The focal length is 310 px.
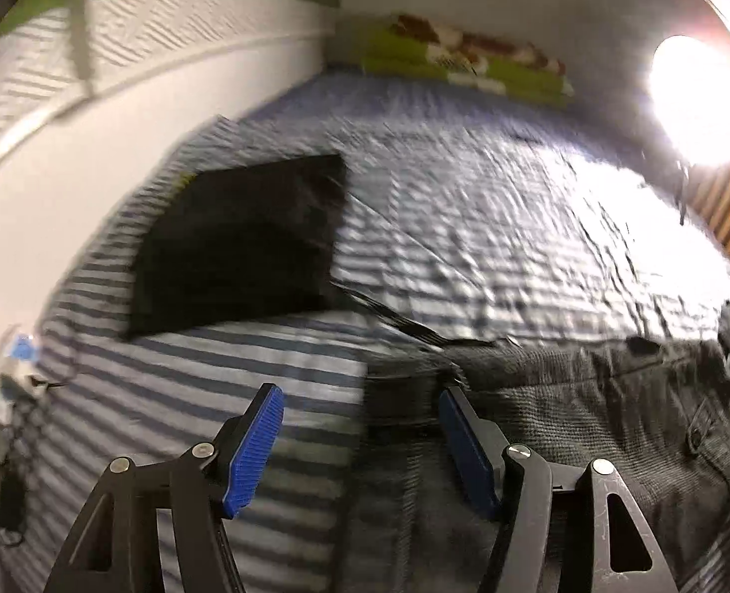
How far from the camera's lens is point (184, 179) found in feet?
1.328

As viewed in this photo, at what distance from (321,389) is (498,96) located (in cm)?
114.8

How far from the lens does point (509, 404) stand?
170mm

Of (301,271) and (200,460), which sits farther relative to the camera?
(301,271)

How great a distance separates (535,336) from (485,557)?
188mm

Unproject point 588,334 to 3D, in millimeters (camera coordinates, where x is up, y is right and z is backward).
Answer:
(-35, 219, -242)

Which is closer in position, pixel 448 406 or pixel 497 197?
pixel 448 406

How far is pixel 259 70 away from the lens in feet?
2.113

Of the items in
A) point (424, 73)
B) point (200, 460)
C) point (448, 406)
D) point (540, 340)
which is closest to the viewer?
point (200, 460)

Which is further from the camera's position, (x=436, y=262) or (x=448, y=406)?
(x=436, y=262)

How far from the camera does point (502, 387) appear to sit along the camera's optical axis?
17.6 centimetres

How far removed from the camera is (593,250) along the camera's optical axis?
1.047 feet

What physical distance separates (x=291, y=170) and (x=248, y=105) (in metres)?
0.501

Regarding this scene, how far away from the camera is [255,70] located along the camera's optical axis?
2.064 feet

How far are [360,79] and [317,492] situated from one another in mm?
1167

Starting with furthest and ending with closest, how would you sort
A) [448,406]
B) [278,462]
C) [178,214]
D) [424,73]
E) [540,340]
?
1. [424,73]
2. [178,214]
3. [540,340]
4. [278,462]
5. [448,406]

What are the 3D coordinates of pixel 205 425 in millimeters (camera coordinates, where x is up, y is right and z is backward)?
(-89, -112, -181)

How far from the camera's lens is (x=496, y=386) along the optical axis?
17.6 cm

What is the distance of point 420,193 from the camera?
0.379 metres

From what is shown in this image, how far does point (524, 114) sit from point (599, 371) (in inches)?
34.52

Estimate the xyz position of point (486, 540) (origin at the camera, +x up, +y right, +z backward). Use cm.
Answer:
(-14.2, 7.2, -12.8)

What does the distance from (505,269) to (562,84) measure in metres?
1.121

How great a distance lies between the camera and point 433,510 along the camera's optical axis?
0.144 meters
